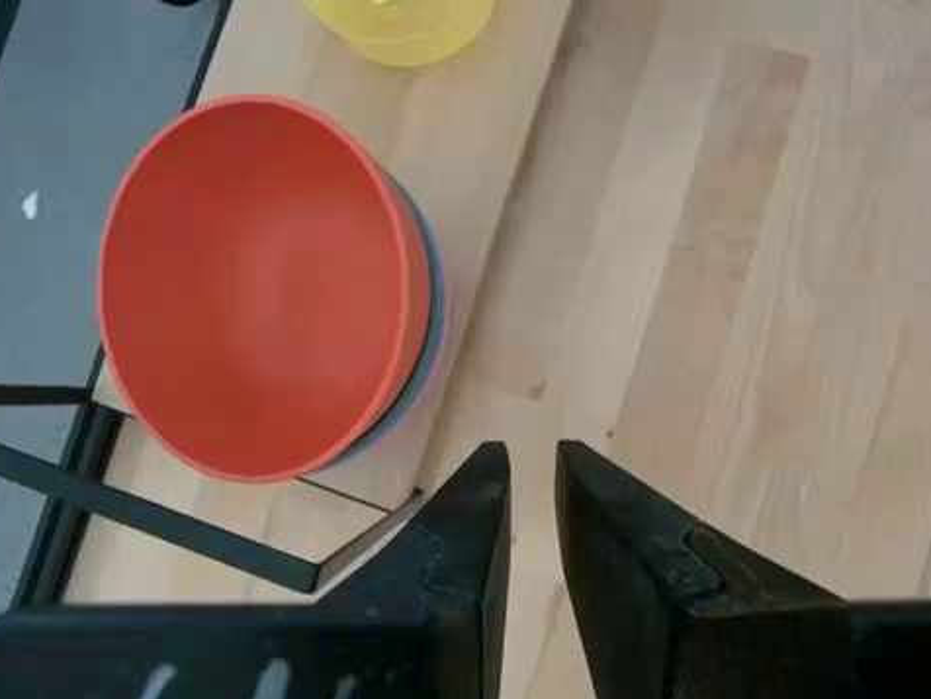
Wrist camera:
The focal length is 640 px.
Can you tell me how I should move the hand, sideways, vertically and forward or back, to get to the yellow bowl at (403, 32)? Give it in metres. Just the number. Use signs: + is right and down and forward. (-0.053, -0.105, +0.289)
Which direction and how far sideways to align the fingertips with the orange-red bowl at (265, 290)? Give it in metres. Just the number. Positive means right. -0.118
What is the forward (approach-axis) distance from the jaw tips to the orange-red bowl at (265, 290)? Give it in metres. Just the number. 0.211
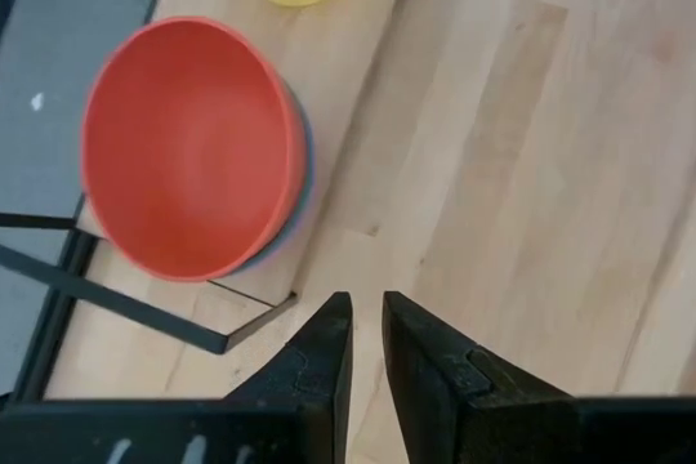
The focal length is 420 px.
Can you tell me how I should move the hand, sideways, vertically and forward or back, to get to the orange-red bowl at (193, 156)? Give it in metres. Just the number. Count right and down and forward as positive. (-0.115, -0.005, +0.216)
